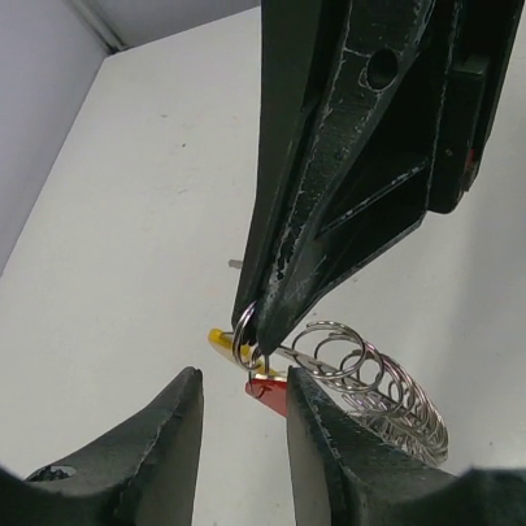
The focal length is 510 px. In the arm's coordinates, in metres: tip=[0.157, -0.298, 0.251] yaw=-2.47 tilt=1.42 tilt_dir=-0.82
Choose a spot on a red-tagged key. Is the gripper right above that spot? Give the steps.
Red-tagged key: pixel (264, 388)
Where the gripper would land: (420, 504)
Offset right in the image ≈ -0.003 m
Offset up in the image ≈ 0.004 m
Image right, in the arm's axes = (cos(yaw), sin(yaw)) = (cos(-2.47), sin(-2.47)) = (-0.783, -0.622)
Image up, in the arm's axes = (-sin(yaw), cos(yaw)) = (0.622, -0.783)
Move = offset right × image right + offset up × image up = -0.003 × (-0.783, -0.622) + 0.004 × (0.622, -0.783) = (0.005, -0.001) m
Target = tip + move = (0.157, -0.298) + (0.005, -0.001) = (0.162, -0.299) m
Distance to move = √(0.005² + (-0.001)²) = 0.005 m
Lined up (within 0.02 m)? 0.005 < 0.02, so yes
